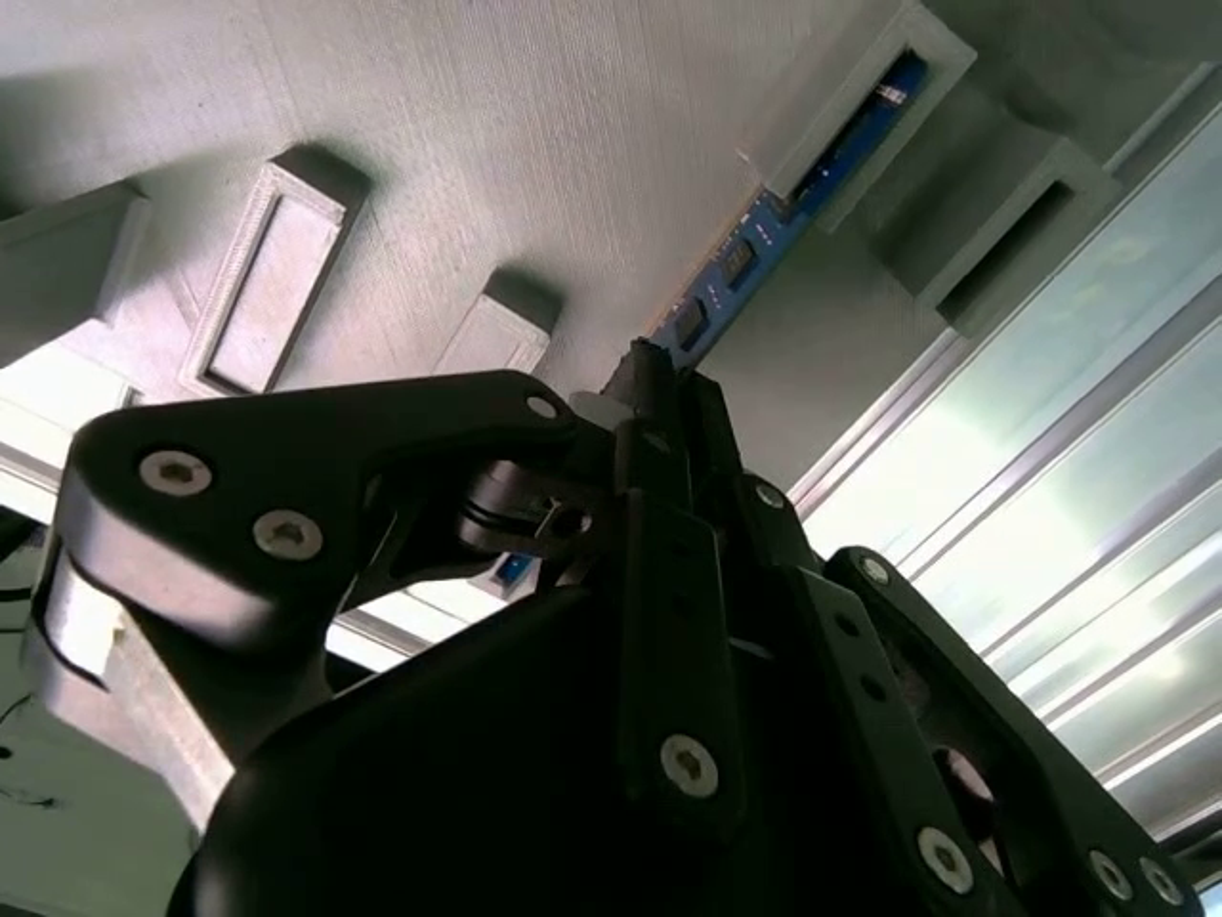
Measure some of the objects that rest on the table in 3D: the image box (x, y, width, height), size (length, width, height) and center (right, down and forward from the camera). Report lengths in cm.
gray plastic block: [886, 118, 233, 205], [3.5, 1.7, 2.6], [7.1, -4.5, 14.3] cm

